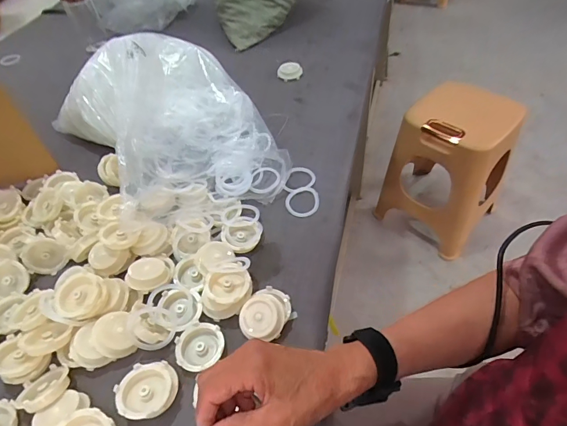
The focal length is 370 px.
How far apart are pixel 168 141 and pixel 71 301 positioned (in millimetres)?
364

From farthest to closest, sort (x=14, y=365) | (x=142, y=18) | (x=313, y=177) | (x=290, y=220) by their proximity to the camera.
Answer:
(x=142, y=18) > (x=313, y=177) > (x=290, y=220) > (x=14, y=365)

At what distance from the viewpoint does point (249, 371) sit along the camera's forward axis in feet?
0.98

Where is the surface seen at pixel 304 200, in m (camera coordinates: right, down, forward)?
(0.034, -0.021, 0.617)

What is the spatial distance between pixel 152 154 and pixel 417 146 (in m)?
0.85

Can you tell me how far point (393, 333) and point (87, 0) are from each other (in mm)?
1070

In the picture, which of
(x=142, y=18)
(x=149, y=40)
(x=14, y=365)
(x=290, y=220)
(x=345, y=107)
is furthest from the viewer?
(x=142, y=18)

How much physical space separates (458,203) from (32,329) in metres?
1.23

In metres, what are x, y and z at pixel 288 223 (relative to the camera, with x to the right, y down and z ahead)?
(0.008, 0.016, 0.593)

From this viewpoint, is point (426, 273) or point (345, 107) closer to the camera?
point (345, 107)

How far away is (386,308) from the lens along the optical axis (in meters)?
1.23

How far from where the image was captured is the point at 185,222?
0.55 metres

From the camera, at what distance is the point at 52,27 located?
1231mm

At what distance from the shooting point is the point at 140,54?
0.70 metres

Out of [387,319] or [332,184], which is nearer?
[332,184]

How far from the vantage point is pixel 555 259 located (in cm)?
32.4

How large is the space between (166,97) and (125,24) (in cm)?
66.8

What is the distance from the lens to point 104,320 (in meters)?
0.46

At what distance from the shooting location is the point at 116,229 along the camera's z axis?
21.15 inches

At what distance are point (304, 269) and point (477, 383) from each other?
0.24 m

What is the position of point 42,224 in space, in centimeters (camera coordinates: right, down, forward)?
(-40.0, 1.9, 61.6)

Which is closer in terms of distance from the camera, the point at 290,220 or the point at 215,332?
the point at 215,332

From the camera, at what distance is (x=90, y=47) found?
100.4 centimetres
